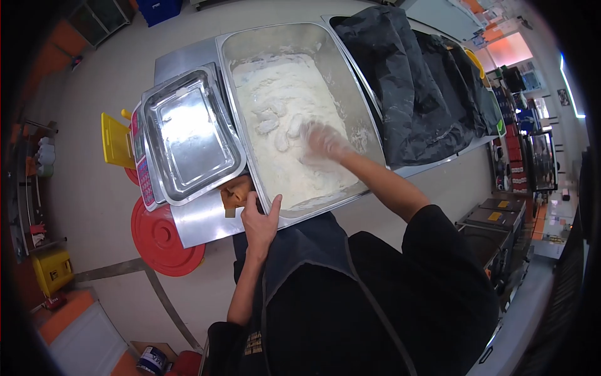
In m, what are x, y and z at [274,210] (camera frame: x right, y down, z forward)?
(-0.052, 0.032, 0.377)

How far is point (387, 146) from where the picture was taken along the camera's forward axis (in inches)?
16.80

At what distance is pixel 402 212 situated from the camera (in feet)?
1.135

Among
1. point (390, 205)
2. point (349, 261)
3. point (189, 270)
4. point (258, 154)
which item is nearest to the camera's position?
point (349, 261)

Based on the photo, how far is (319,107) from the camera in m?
0.550

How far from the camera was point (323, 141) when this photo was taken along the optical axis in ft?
1.467

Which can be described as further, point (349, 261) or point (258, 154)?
point (258, 154)

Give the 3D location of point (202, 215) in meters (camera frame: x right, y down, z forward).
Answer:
(-0.276, 0.060, 0.497)

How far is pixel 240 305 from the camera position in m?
0.351

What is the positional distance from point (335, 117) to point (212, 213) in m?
0.460

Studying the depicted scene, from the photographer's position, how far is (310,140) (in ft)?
1.551

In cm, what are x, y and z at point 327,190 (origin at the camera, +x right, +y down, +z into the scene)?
(7.3, -1.2, 52.7)

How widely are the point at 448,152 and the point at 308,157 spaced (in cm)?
47.3

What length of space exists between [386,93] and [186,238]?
26.75 inches

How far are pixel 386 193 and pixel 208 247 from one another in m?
1.302

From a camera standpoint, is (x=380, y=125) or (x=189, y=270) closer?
(x=380, y=125)

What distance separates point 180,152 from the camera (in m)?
0.380

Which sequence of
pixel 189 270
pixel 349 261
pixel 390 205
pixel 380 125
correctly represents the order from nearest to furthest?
1. pixel 349 261
2. pixel 390 205
3. pixel 380 125
4. pixel 189 270

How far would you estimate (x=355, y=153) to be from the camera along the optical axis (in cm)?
40.6

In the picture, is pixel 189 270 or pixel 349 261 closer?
pixel 349 261

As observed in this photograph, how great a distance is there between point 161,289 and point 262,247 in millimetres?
1558

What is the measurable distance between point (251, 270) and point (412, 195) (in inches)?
13.74

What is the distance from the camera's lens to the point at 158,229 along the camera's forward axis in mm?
821
